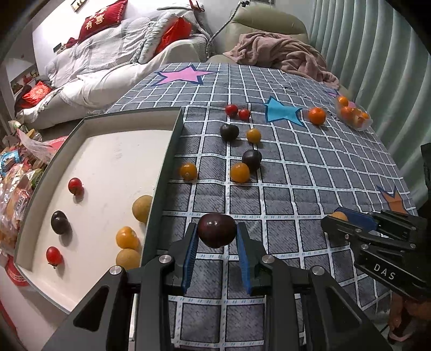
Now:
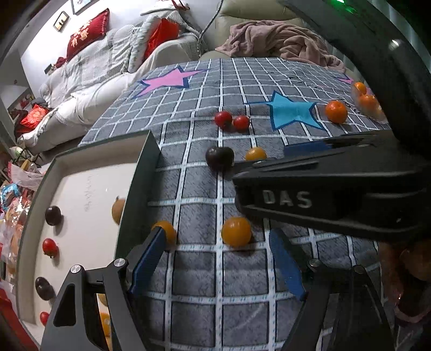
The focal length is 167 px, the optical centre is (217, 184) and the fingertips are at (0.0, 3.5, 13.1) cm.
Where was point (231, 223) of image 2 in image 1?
[237, 165]
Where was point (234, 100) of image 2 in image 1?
[239, 99]
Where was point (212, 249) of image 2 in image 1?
[223, 184]
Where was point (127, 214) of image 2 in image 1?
[166, 160]
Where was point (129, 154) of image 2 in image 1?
[158, 124]
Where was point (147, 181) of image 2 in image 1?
[176, 142]
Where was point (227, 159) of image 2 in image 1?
[234, 134]
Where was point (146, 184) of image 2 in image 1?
[176, 144]
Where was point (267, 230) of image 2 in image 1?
[259, 177]
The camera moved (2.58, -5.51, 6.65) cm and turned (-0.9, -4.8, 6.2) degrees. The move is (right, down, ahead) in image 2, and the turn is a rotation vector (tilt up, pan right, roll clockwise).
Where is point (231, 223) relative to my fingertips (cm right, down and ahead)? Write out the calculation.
Match in image 1: (237, 165)
Lens distortion: small
Without the rotation = (237, 165) rotated by (0.9, 4.8, -6.2) degrees = (249, 159)
Parallax in y = 159 - 223 = -64 px
Pixels from centre = 159 - 184 = -25 px
Depth = (focal length * move down - pixels from centre * move ahead) / parallax = (167 * (-5.51) - (-25) * 6.65) / (-64) = (-920.17 - (-166.25)) / (-64) = -753.92 / (-64) = 11.8 cm
Right of the camera = (x - centre x) * depth / focal length = (231 - 217) * 11.8 / 167 = 1.0 cm
Down from the camera = (y - centre y) * depth / focal length = (223 - 184) * 11.8 / 167 = 2.8 cm
From the fingertips = (right, down, depth) - fingertips = (1.0, 2.8, 11.8) - (0.0, 3.5, 13.1) = (1.0, -0.7, -1.3) cm
Would the fingertips close on that exact spot? yes
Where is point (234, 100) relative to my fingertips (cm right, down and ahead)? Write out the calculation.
Match in image 1: (239, 99)
Lens distortion: noticeable, but triangulation still works here
Without the rotation = (239, 99) rotated by (0.9, 4.8, -6.2) degrees = (244, 92)
Parallax in x = 244 - 234 = 10 px
Pixels from centre = 244 - 217 = 27 px
Depth = (focal length * move right - pixels from centre * move ahead) / parallax = (167 * 2.58 - 27 * 6.65) / 10 = (430.86 - 179.55) / 10 = 251.31 / 10 = 25.1 cm
Right of the camera ~ 2.9 cm
Down from the camera ~ -13.9 cm
From the fingertips = (right, down, depth) - fingertips = (2.9, -13.9, 25.1) - (0.0, 3.5, 13.1) = (2.9, -17.4, 12.0) cm
Would the fingertips close on that exact spot? no
